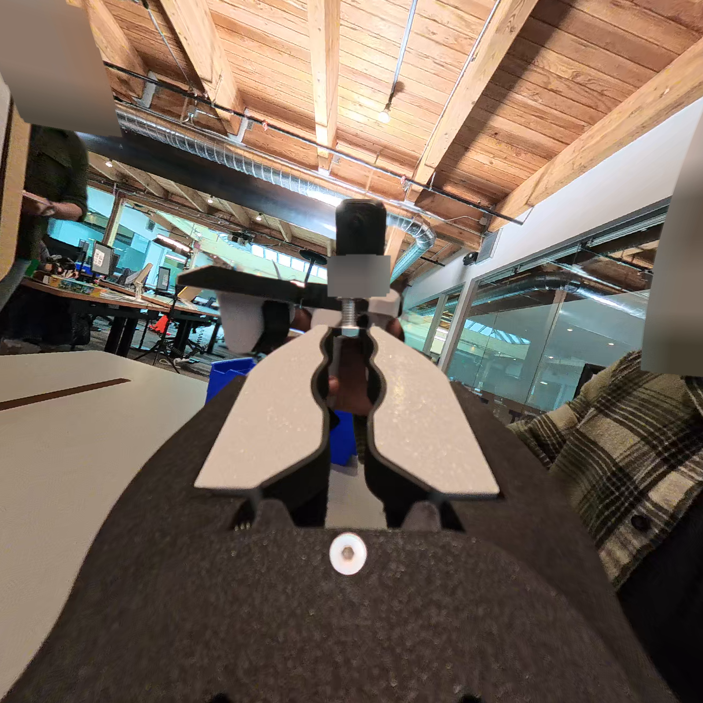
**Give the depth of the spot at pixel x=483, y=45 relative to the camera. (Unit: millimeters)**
2022 millimeters, roughly.

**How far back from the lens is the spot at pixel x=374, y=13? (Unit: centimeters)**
It's roughly 226.7 centimeters from the lens.

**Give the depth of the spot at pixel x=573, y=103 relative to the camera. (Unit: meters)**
Looks like 2.413 meters.

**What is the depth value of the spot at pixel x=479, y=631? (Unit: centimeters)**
The depth is 4.2 centimeters.

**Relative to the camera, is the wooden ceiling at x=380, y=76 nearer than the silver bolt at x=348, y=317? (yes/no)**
No.

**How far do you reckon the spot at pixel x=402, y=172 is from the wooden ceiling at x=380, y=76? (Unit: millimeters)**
The distance is about 1223 millimeters.

